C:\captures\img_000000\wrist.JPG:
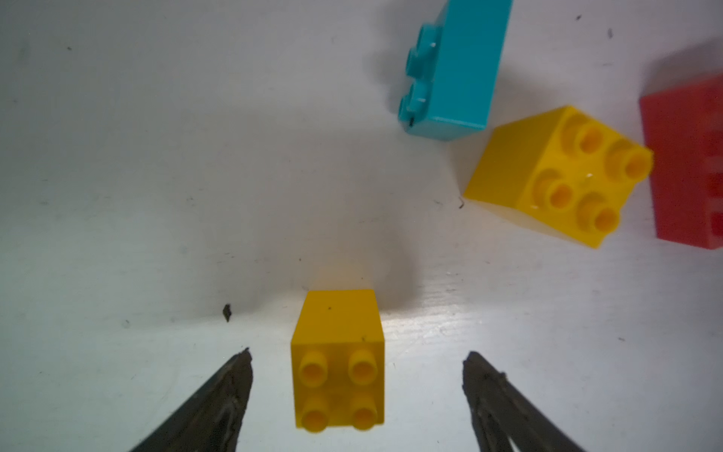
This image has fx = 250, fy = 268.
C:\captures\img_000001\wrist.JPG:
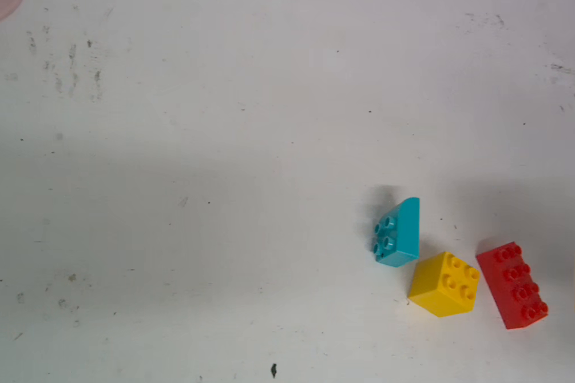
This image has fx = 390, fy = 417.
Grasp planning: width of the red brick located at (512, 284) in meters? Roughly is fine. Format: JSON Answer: {"estimate_m": 0.04}
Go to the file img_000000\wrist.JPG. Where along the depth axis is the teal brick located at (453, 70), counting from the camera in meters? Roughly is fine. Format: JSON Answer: {"estimate_m": 0.08}
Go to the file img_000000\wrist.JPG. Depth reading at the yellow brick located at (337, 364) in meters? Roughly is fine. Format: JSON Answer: {"estimate_m": 0.08}
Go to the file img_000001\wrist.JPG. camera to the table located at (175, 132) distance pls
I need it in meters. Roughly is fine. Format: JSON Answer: {"estimate_m": 0.30}
